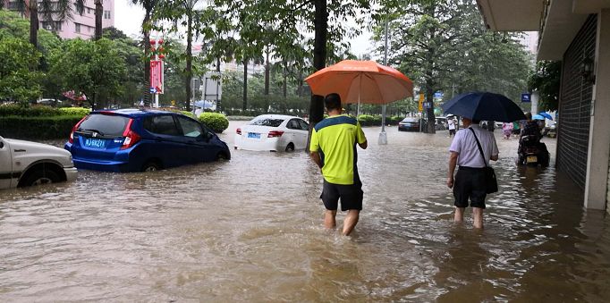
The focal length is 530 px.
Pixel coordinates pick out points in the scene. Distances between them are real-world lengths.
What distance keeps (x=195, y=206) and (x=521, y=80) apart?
4319 cm

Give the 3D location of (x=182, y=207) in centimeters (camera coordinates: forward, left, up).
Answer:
(777, 182, -83)

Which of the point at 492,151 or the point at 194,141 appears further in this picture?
the point at 194,141

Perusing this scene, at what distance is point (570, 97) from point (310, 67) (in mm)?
7246

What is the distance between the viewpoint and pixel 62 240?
575 centimetres

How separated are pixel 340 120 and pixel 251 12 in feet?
32.8

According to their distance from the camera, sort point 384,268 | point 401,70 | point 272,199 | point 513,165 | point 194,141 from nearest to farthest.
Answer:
1. point 384,268
2. point 272,199
3. point 194,141
4. point 513,165
5. point 401,70

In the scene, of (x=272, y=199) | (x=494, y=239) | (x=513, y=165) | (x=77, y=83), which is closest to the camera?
(x=494, y=239)

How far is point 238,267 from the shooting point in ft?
16.3

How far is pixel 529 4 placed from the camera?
11.6m

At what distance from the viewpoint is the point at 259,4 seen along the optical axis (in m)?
15.0

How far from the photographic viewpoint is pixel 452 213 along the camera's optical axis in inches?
318

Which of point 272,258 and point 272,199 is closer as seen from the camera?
point 272,258

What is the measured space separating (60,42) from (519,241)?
4564 cm

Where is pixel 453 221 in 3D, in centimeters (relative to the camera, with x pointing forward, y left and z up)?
(741, -209, -98)

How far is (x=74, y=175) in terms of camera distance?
9406 millimetres

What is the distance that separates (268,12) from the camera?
14930 mm

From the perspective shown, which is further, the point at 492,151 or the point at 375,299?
the point at 492,151

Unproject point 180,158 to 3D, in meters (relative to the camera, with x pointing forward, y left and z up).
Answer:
(11.82, 2.81, -0.16)

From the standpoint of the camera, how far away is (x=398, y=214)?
787 cm

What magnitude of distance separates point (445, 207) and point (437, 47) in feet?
105

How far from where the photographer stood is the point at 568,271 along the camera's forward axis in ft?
17.0

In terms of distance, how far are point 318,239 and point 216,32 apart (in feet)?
35.7
